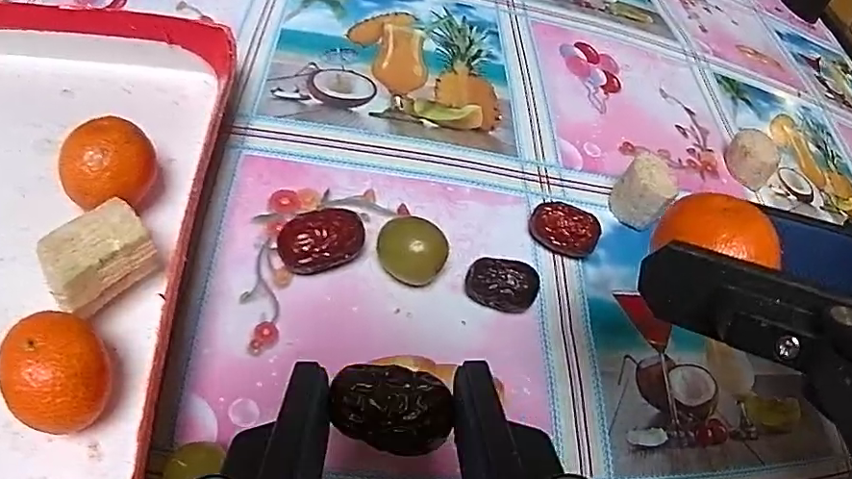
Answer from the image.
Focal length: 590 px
Would you mind estimating how wide the dark wrinkled date at (x=319, y=240) is in cm?
2.1
The beige peeled chunk at (x=100, y=253) vs the dark wrinkled date at (x=319, y=240), which is nearer the lens?
beige peeled chunk
How long do you think the dark wrinkled date at (x=319, y=240) is in cm?
3.2
What is the true 3D distance from the orange at (x=52, y=362) to the beige peeled chunk at (x=100, y=253) in cm?
4.0
I want to know how far the orange at (x=52, y=362) is from the camera. Answer in cm.
13.9
